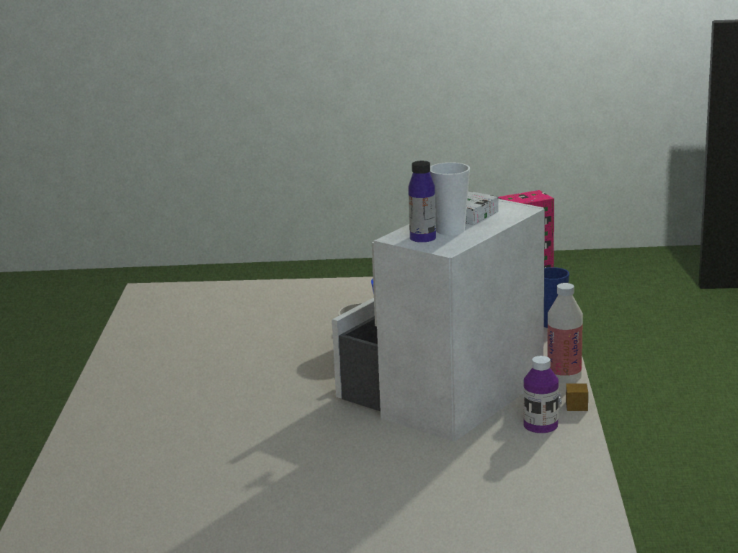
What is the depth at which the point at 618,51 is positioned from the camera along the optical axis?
515.1cm

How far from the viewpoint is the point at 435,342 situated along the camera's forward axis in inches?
89.64

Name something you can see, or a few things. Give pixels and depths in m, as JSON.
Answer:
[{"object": "cube", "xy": [576, 397], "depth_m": 2.398}, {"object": "cup", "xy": [450, 196], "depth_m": 2.270}]

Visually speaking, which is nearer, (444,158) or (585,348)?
(585,348)

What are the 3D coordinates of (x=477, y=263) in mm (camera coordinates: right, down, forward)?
(179, -21, 2268)

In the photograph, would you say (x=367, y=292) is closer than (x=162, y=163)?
Yes

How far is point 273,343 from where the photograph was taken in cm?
272.9

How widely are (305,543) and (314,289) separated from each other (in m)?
1.015

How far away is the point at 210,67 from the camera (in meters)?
5.165

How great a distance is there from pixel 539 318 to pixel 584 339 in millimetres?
2212

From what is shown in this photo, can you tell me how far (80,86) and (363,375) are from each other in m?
3.102

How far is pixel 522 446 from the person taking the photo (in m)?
2.299

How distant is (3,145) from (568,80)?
2171 mm

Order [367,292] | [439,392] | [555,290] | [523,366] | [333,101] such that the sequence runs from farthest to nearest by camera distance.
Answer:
[333,101] → [367,292] → [555,290] → [523,366] → [439,392]

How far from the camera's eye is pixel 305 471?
7.372 ft

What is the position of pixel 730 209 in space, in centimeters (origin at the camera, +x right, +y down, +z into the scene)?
(128.7, -24.0, 489.3)

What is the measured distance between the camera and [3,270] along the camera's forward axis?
17.917 ft

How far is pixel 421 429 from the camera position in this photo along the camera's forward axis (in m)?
2.360
